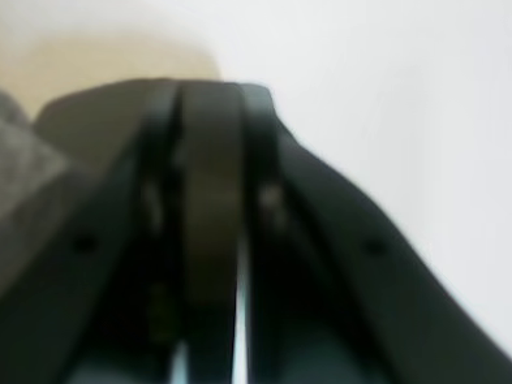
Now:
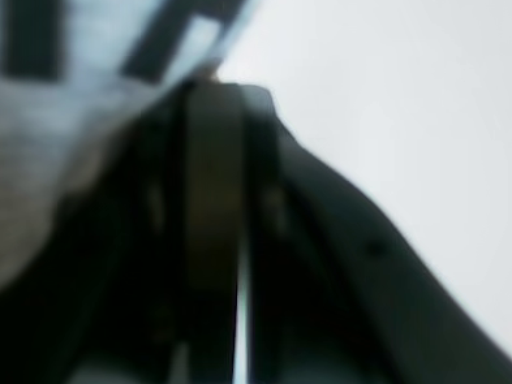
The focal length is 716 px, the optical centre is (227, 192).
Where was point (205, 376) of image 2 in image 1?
on the gripper
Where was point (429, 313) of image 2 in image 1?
on the gripper
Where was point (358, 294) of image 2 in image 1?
on the gripper
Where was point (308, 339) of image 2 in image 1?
on the gripper
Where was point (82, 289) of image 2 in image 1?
on the gripper
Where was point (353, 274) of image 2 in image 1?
on the gripper
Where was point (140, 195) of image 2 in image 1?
on the gripper
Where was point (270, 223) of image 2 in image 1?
on the gripper
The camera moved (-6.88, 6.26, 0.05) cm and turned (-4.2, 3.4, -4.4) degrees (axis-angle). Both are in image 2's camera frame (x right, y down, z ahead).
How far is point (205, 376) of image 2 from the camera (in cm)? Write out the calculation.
Same point in image 1: it moves with the camera, so can't triangulate
Depth by eye ≈ 9.6 cm
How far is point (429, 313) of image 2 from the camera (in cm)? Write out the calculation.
Same point in image 1: it moves with the camera, so can't triangulate
Depth by eye ≈ 7.3 cm
